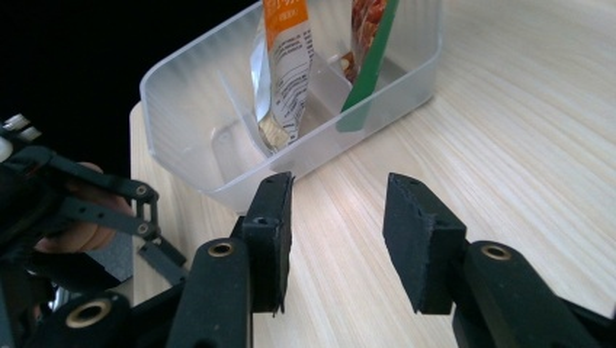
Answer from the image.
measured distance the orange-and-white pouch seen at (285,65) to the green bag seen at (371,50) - 7.8 centimetres.
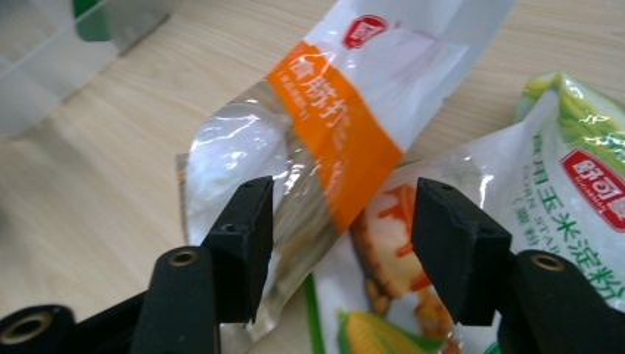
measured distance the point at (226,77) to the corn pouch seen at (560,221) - 26.1 centimetres.
